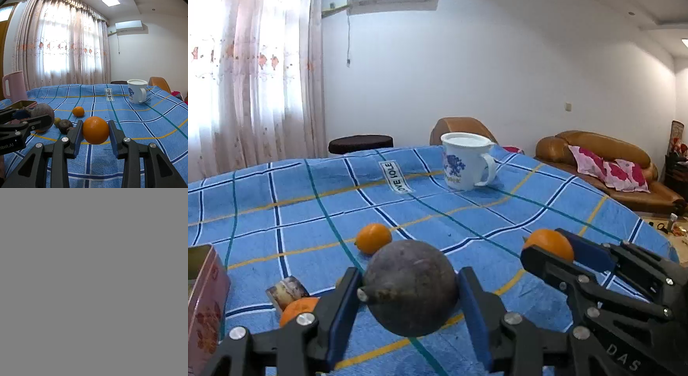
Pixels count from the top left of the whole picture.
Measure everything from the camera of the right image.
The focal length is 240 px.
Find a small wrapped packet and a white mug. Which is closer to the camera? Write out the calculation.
Small wrapped packet: pixel (286, 290), depth: about 16.6 cm
White mug: pixel (466, 165), depth: about 42.9 cm
Comparison: 16.6 < 42.9
Closer to the camera: small wrapped packet
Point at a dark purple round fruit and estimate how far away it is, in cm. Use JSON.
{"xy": [411, 289], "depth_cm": 9.7}
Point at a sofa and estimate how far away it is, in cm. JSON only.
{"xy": [609, 145], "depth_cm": 198.0}
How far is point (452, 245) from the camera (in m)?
0.277
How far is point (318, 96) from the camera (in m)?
2.097
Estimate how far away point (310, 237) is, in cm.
29.2
